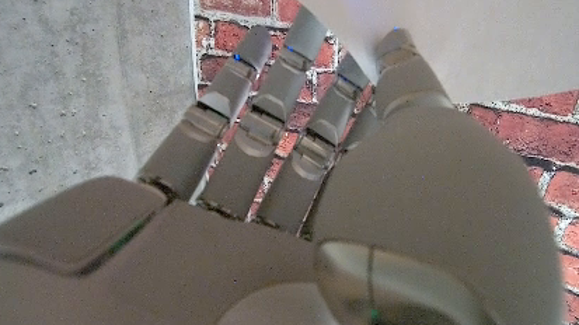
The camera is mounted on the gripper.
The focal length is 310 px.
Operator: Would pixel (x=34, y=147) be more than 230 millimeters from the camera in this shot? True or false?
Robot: True
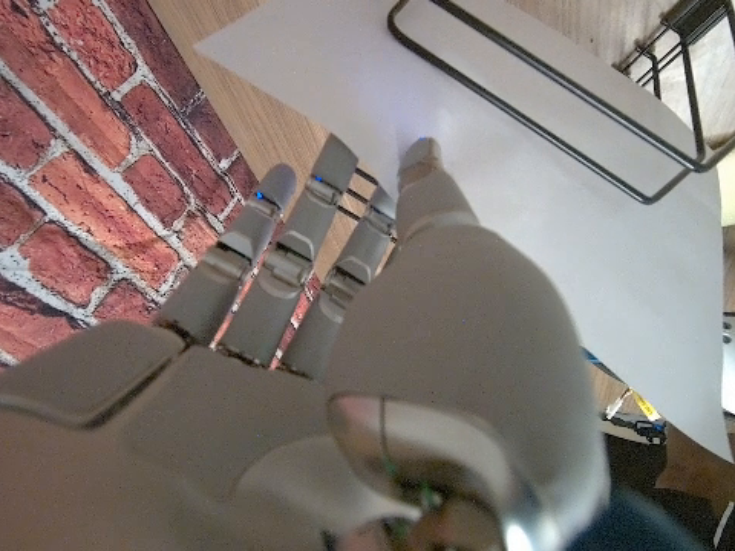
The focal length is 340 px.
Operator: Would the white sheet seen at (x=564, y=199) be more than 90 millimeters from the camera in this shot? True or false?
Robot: True
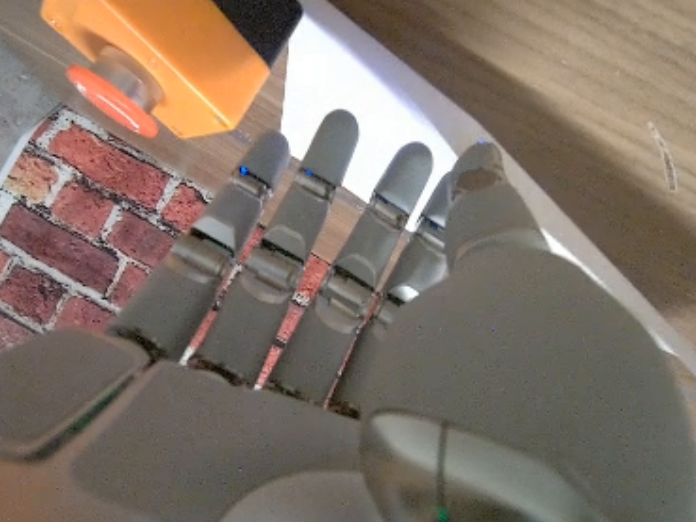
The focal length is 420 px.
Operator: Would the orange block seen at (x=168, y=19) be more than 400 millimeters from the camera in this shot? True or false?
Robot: False
